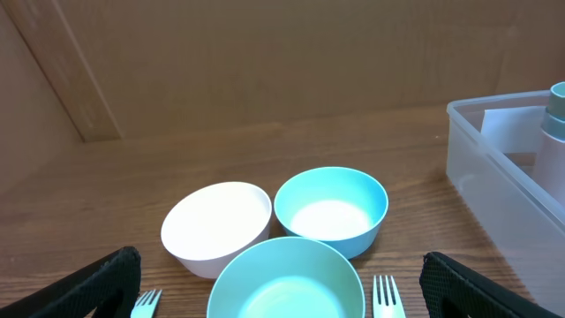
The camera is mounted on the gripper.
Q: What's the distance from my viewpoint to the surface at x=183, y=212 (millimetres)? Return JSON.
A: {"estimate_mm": 346}
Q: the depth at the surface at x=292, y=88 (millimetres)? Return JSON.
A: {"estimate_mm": 575}
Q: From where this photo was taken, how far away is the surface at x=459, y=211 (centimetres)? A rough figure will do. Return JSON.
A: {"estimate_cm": 33}
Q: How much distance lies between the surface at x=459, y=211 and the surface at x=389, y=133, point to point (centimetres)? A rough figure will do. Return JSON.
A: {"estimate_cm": 21}
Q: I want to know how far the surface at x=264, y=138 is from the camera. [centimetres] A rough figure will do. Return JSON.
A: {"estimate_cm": 56}
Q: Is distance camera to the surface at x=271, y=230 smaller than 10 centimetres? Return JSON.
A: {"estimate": false}
